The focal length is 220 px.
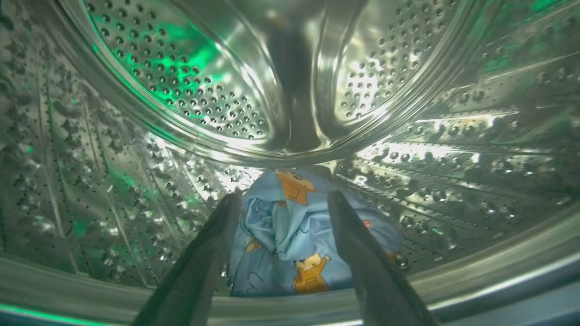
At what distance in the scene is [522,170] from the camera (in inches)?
7.90

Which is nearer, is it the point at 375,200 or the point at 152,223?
the point at 152,223

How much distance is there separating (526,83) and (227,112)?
0.364 metres

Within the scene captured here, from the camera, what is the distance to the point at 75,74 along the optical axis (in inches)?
9.92

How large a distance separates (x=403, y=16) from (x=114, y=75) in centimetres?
38.5

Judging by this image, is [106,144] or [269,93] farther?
[269,93]

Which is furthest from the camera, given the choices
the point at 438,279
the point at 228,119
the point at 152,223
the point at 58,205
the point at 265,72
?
the point at 228,119

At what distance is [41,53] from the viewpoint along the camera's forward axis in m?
0.215

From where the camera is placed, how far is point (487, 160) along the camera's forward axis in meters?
0.231

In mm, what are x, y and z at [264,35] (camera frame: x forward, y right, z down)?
(269, -28, -145)

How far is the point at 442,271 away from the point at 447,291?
0.50 inches

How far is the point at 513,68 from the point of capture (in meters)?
0.225

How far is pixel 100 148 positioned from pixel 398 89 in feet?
1.323

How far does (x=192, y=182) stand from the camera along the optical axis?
31.9 cm

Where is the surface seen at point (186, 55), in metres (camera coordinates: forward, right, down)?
(0.294, -0.134, -0.134)

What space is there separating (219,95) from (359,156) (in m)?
0.243

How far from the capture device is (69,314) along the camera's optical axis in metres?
0.098

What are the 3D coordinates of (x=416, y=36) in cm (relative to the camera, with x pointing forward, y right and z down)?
(29.3, 17.2, -16.0)

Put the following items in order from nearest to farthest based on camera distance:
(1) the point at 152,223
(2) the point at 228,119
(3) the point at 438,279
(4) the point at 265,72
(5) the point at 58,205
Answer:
(3) the point at 438,279, (5) the point at 58,205, (1) the point at 152,223, (4) the point at 265,72, (2) the point at 228,119

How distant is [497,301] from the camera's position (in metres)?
0.110

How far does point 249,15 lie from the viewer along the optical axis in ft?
0.837

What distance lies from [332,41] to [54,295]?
1.075 feet
